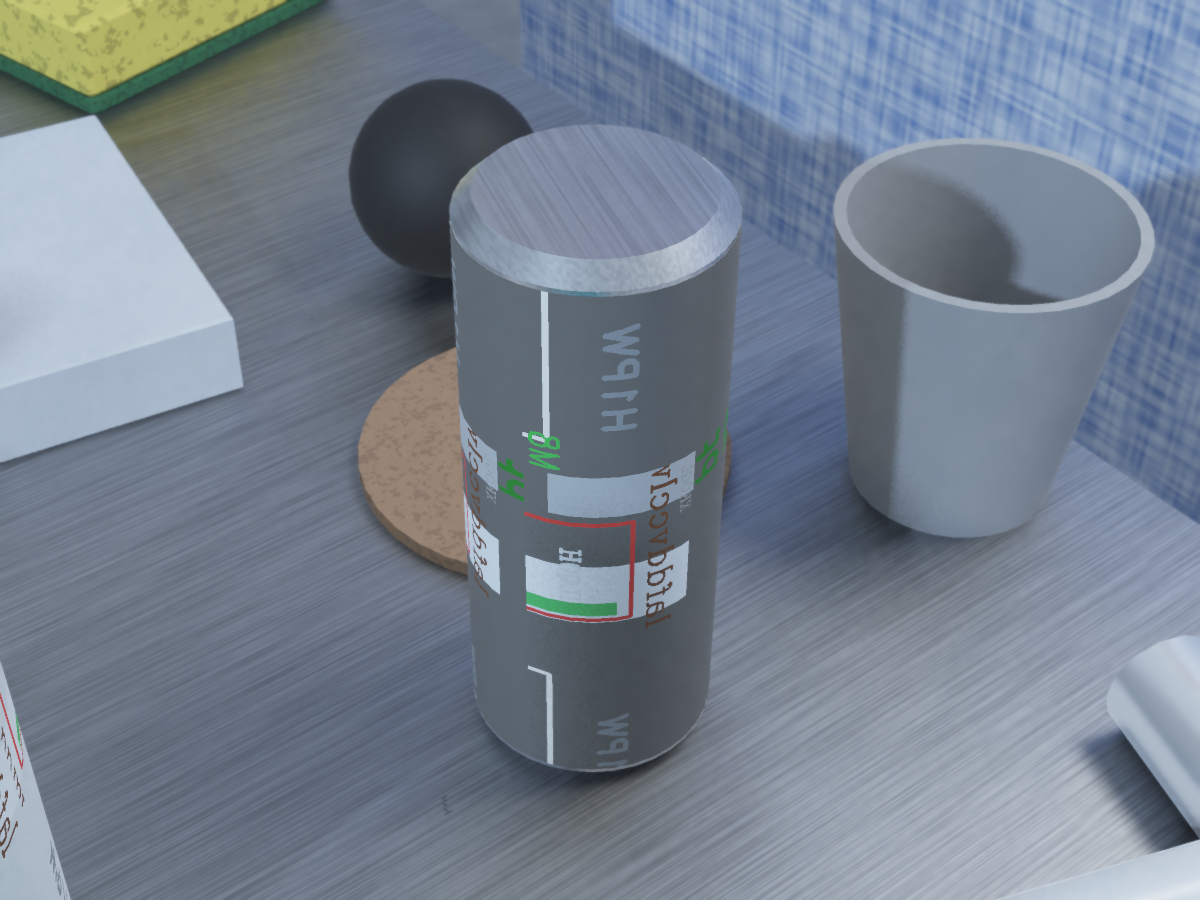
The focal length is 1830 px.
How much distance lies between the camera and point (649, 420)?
1.089 feet

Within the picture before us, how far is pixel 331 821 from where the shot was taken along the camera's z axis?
38.7 centimetres

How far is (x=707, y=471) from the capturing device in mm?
353

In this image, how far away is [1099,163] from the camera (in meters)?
0.679

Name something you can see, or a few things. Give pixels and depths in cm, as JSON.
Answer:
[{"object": "can", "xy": [593, 435], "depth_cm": 33.2}, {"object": "ball", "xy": [424, 165], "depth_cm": 50.0}]

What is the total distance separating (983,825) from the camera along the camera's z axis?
1.273 ft

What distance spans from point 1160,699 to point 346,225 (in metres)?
0.289

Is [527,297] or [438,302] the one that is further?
[438,302]

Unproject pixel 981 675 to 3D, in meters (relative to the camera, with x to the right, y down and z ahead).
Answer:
(0.088, 0.052, 0.421)

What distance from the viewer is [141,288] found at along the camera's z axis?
19.39 inches

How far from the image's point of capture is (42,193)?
52.8cm

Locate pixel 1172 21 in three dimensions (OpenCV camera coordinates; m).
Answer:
(0.196, -0.147, 0.627)

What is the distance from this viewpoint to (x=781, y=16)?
79.2 cm

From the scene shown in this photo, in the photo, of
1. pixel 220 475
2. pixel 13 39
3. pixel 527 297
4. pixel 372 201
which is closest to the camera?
pixel 527 297

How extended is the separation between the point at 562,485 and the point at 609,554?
0.76 inches

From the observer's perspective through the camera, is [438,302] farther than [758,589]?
Yes

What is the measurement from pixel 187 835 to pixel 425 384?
153 mm

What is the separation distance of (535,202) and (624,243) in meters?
0.020
